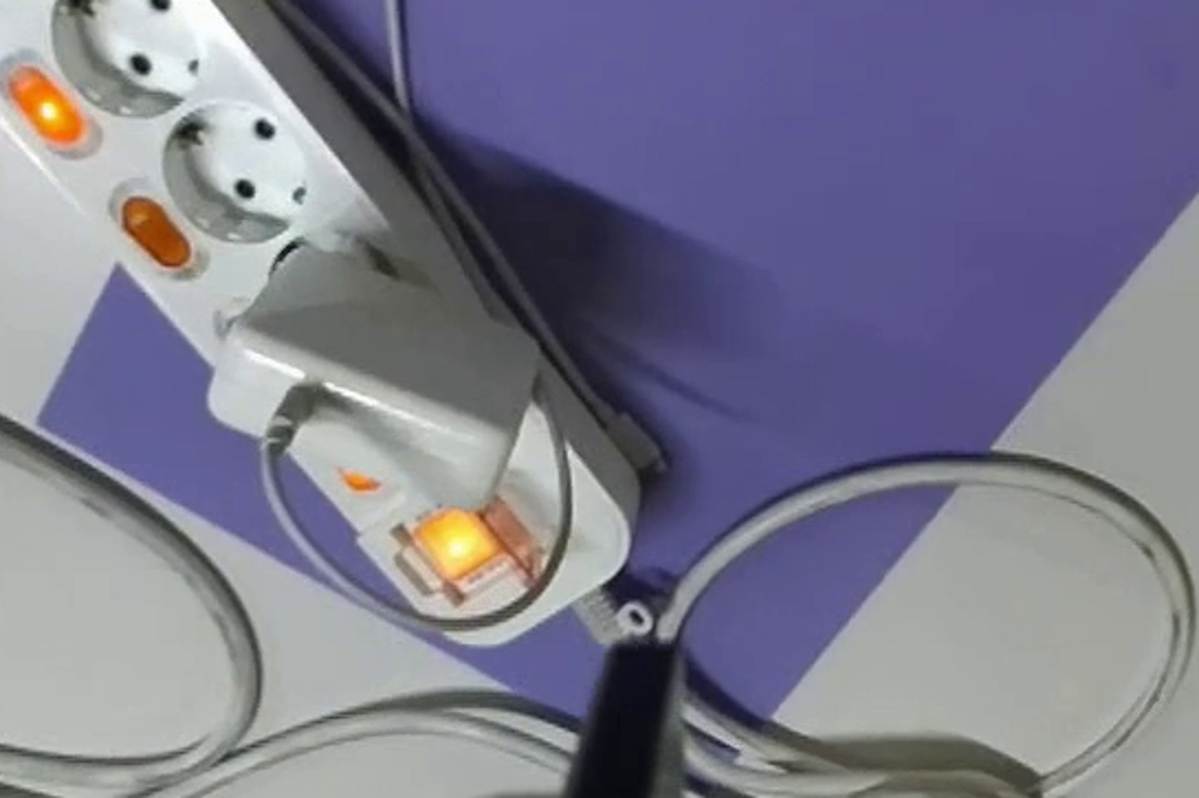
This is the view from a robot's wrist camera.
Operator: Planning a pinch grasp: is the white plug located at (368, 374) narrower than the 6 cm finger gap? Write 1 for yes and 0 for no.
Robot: 0
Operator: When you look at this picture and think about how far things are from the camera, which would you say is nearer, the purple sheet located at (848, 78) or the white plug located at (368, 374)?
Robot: The white plug
